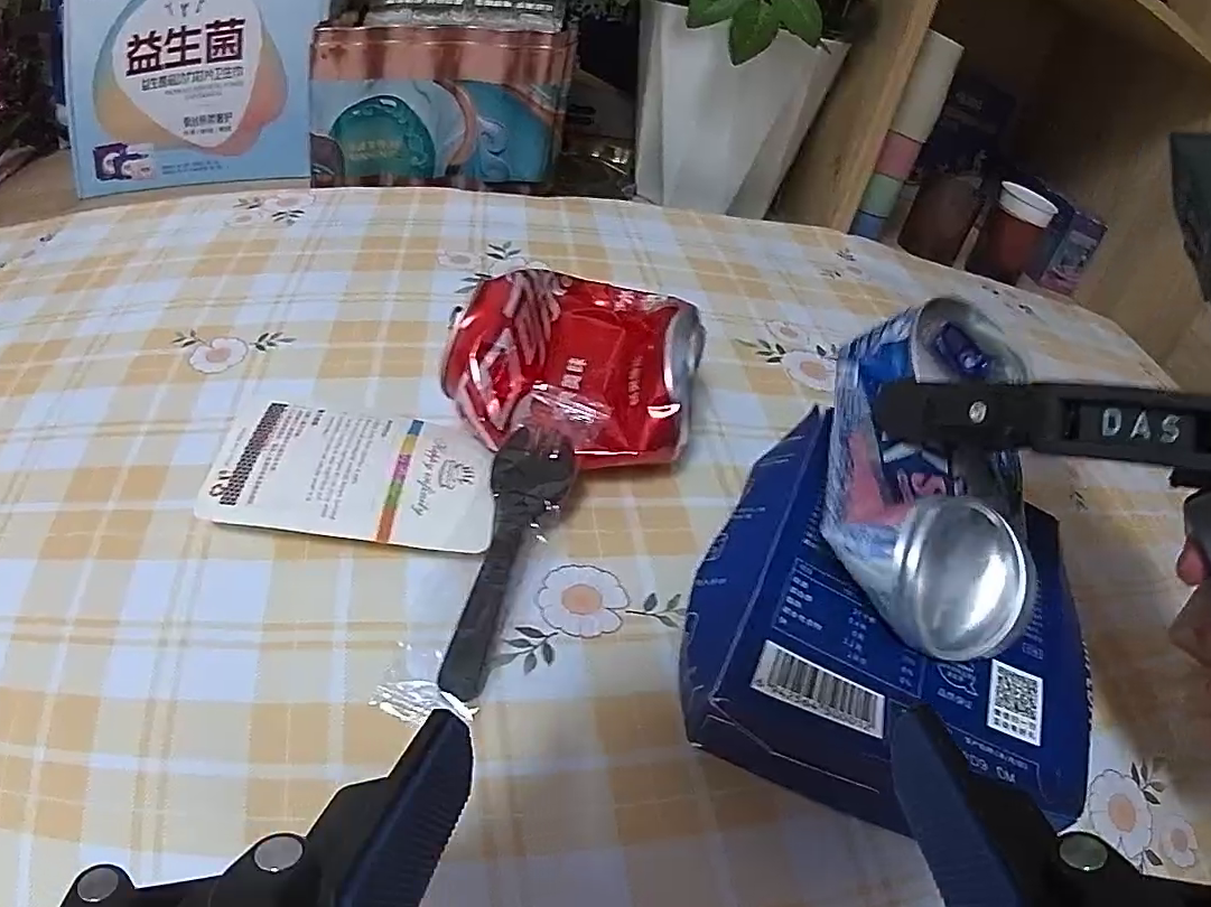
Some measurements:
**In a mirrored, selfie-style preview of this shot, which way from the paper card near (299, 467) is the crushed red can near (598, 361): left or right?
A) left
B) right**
A)

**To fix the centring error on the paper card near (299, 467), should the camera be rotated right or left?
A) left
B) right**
A)

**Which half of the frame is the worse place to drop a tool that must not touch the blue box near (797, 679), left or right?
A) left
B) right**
B)

